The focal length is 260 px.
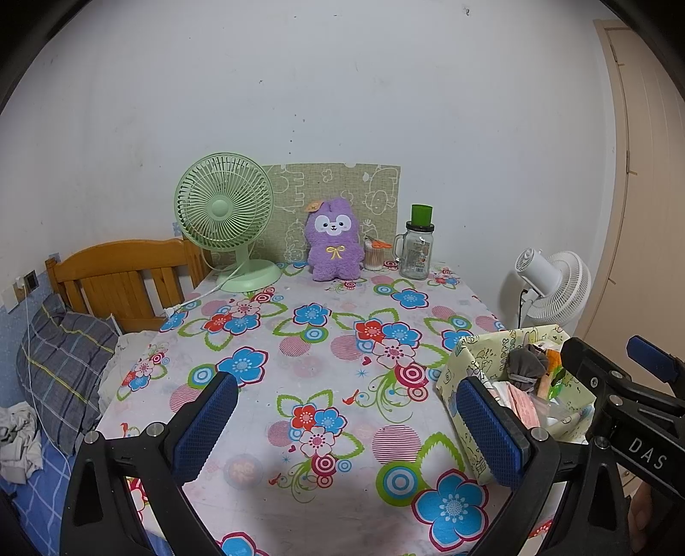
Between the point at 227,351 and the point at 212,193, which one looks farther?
the point at 212,193

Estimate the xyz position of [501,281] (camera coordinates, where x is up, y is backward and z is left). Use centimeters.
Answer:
(6.4, -84.8, -57.2)

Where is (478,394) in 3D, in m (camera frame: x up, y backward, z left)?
(-0.037, -0.087, -0.051)

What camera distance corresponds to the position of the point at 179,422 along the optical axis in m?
0.067

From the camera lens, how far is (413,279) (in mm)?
658

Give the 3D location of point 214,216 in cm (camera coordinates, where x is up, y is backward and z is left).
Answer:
(16.3, -45.7, 25.8)

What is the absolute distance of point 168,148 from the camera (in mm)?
552

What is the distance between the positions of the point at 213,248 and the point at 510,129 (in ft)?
3.027

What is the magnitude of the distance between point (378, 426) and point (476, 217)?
27.85 inches

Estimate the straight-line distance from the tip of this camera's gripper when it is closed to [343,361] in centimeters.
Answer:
27.3

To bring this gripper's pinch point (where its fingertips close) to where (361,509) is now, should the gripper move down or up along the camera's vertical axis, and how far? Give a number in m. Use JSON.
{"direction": "down", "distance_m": 0.172}

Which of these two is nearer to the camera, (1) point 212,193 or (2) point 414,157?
(1) point 212,193

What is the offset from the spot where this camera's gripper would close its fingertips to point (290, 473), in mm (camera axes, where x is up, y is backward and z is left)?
(-151, -103, 58)

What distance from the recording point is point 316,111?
1.851 ft

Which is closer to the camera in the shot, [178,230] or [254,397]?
[254,397]

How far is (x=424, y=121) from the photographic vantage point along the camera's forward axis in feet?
1.930

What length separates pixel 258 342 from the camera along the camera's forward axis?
1.416 ft

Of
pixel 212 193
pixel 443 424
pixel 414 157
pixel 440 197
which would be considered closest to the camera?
pixel 443 424

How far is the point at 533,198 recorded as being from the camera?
698mm

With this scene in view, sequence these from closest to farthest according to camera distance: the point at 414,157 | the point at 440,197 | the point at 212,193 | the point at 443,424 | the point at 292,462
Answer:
the point at 292,462 → the point at 443,424 → the point at 212,193 → the point at 414,157 → the point at 440,197

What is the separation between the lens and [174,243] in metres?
0.653

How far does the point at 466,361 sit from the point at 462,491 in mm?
148

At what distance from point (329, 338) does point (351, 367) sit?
0.257 feet

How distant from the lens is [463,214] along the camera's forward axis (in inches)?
28.58

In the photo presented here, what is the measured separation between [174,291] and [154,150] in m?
0.466

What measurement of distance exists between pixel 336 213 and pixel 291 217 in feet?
0.450

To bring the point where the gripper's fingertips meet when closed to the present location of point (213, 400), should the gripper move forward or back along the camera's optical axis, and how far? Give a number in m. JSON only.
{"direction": "back", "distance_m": 0.046}
